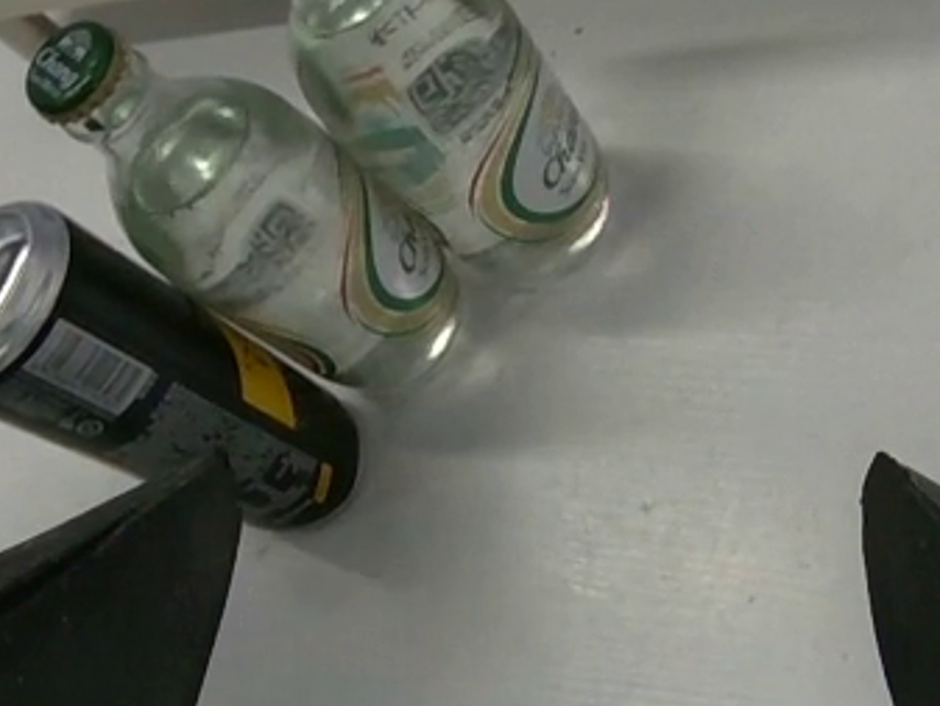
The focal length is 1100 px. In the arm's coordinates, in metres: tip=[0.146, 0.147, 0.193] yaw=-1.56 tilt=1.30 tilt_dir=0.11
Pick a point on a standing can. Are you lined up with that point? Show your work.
Standing can: at (129, 406)
Where the gripper would land if lowered vertically: (810, 664)
Error right in the picture ≈ -0.161 m
Error up in the picture ≈ 0.064 m
Picture right, in the arm's axes = (cos(yaw), sin(yaw)) = (cos(-1.56), sin(-1.56)) = (0.011, -1.000)
Picture up, in the arm's axes = (-sin(yaw), cos(yaw)) = (1.000, 0.011)
Move = error right × picture right + error up × picture up = -0.161 × (0.011, -1.000) + 0.064 × (1.000, 0.011) = (0.062, 0.162) m
Target = tip + move = (0.146, 0.147) + (0.062, 0.162) = (0.208, 0.309) m
Length of the move = √(0.062² + 0.162²) = 0.173 m
Lined up (within 0.02 m)? 0.173 ≥ 0.02, so no
